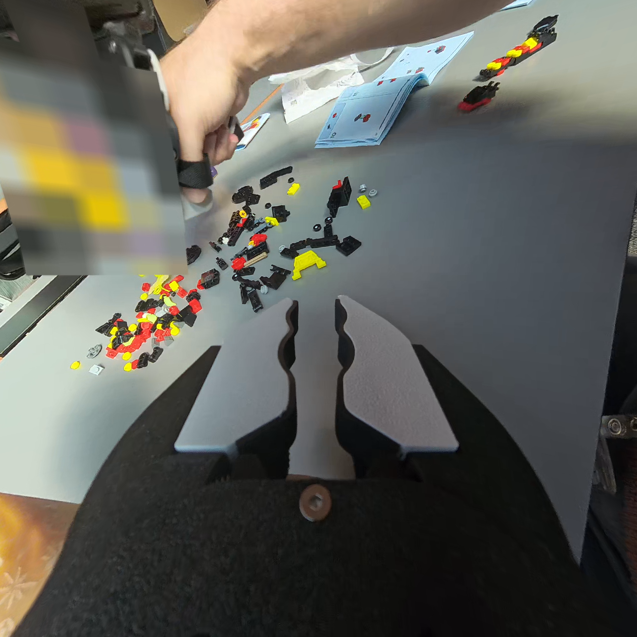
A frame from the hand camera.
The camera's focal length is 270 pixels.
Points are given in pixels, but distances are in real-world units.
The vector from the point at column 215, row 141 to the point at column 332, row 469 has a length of 11.3 inches.
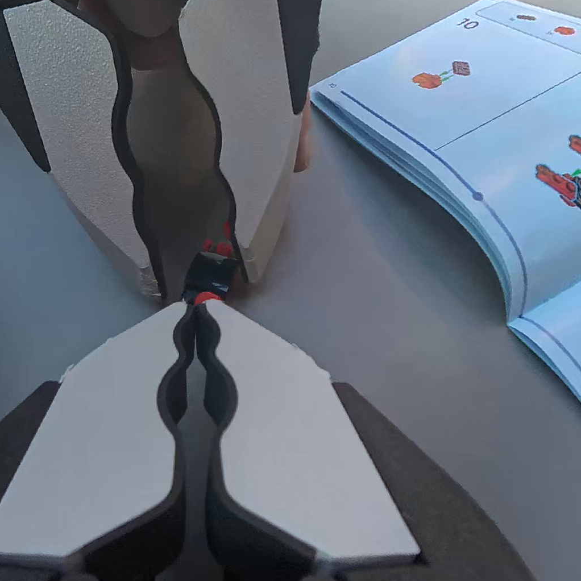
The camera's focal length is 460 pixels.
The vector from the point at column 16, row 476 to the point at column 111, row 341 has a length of 1.6 inches.
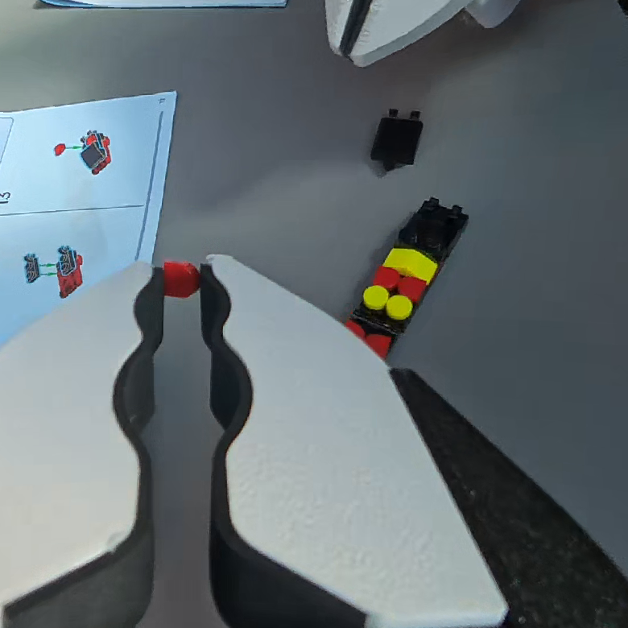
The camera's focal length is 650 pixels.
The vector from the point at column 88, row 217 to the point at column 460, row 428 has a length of 8.2 inches.
